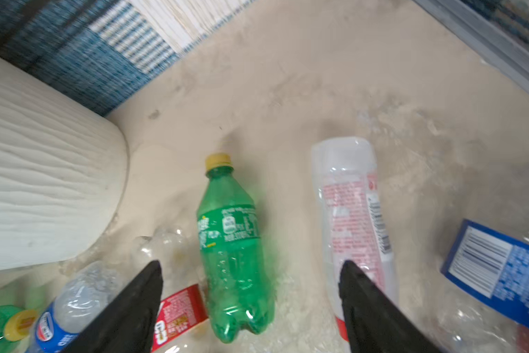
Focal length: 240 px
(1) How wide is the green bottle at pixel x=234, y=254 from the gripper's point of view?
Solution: 5.8 cm
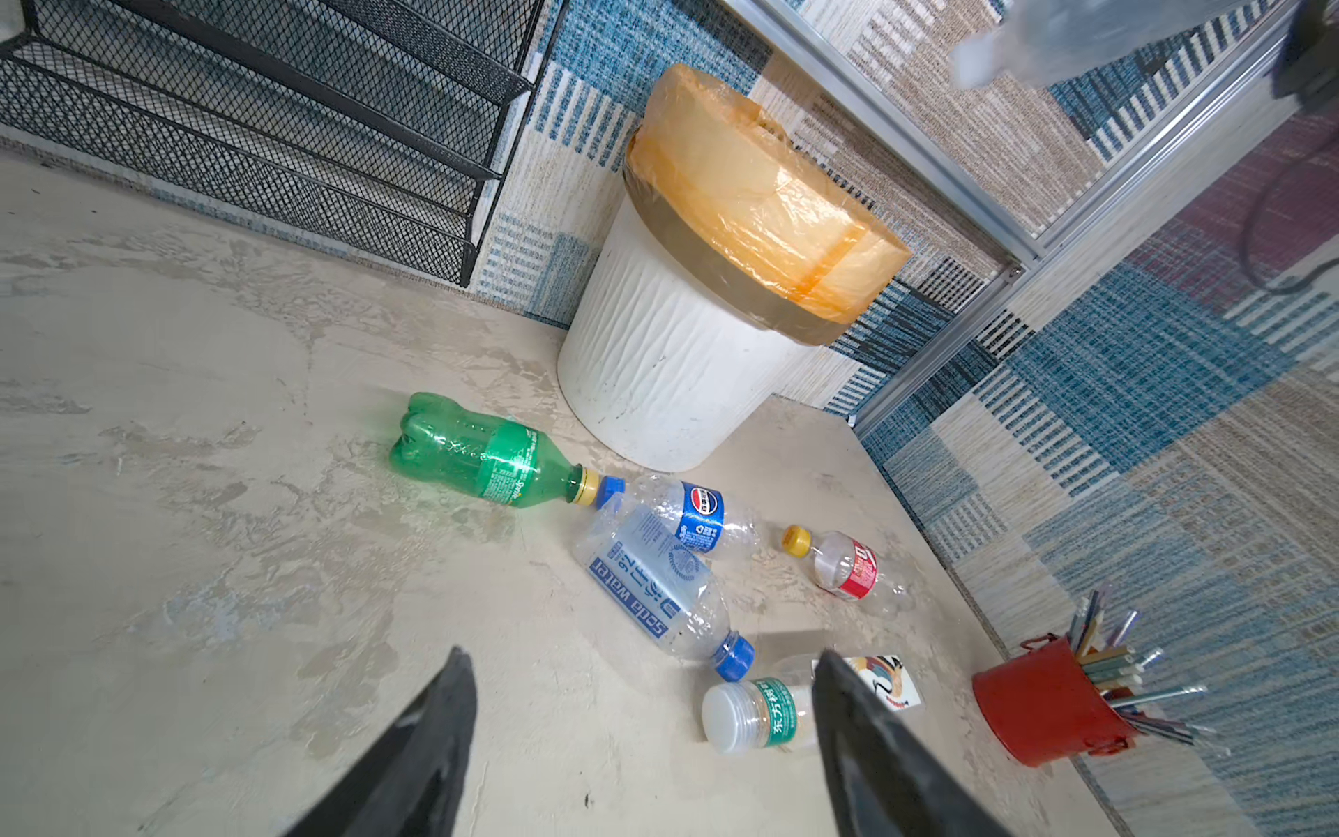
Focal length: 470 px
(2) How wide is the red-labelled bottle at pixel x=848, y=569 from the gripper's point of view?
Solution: 5.9 cm
